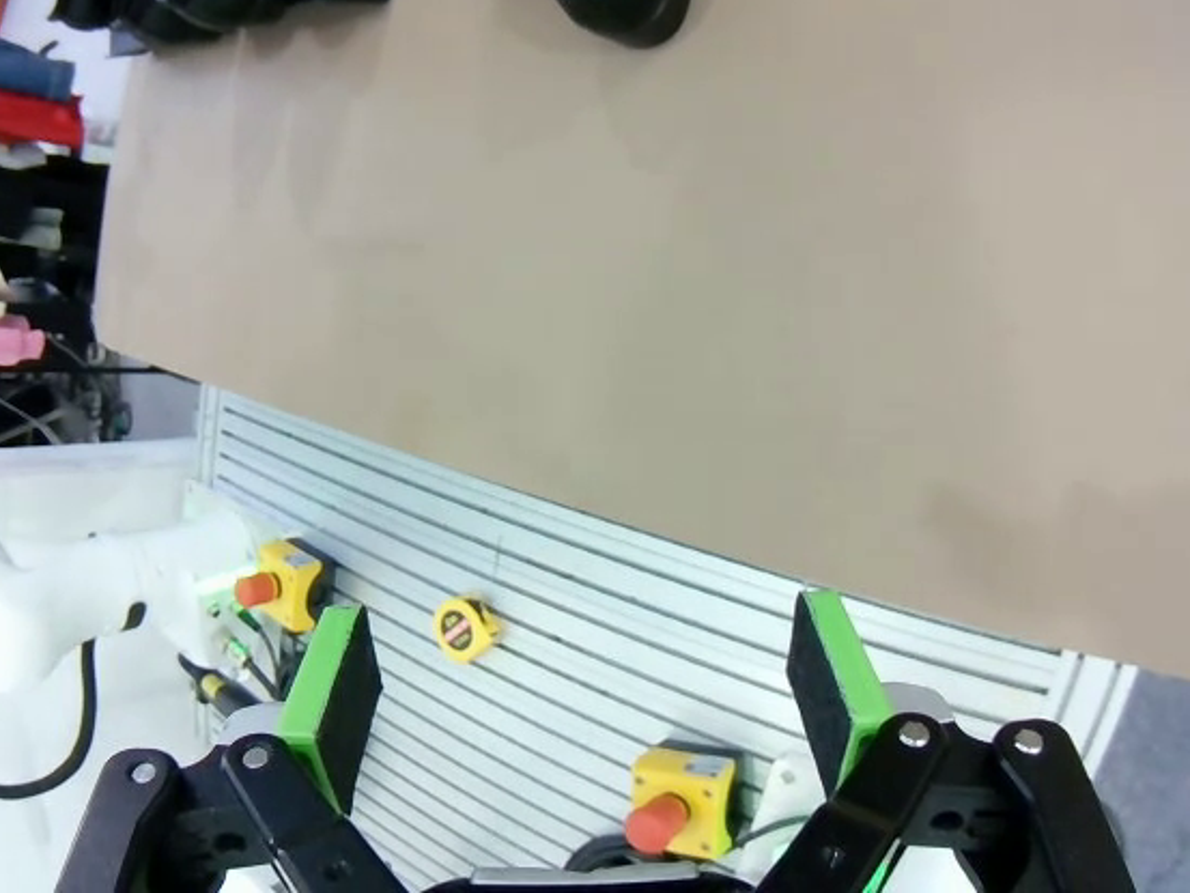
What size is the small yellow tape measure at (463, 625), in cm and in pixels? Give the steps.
Physical size ≈ 5.8 cm
Edge pixels: (447, 600), (481, 652)
Size in the image = sqrt((481 - 447)^2 + (652 - 600)^2) = 62 px
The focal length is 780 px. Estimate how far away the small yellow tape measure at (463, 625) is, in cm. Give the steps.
Distance from the camera = focal length * physical size / size in the image = 780 * 5.8 / 62 = 73.0 cm
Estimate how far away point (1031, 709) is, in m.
0.443
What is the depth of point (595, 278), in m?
0.475
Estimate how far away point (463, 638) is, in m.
0.698
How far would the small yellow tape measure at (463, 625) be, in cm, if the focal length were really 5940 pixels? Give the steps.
Distance from the camera = focal length * physical size / size in the image = 5940 * 5.8 / 62 = 555.7 cm
